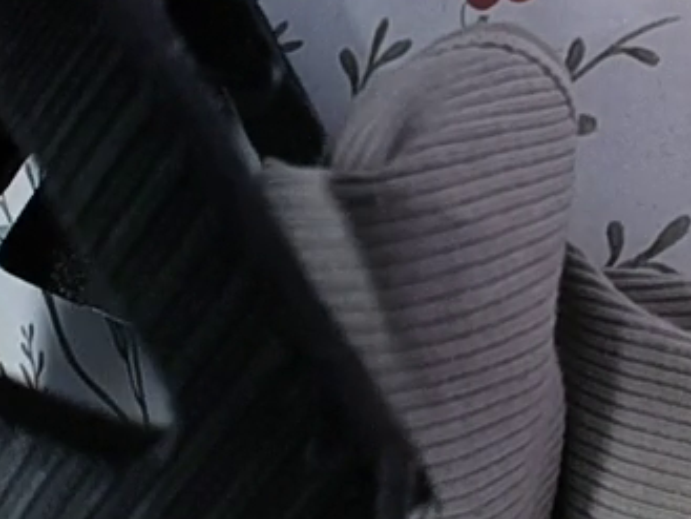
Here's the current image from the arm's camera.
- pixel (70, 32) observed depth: 36mm
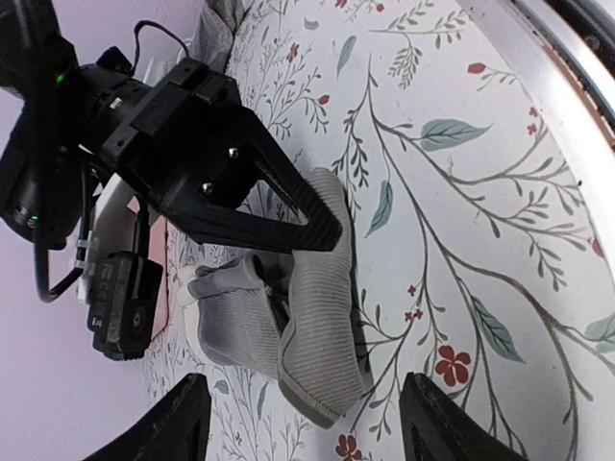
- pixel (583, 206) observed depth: 78mm
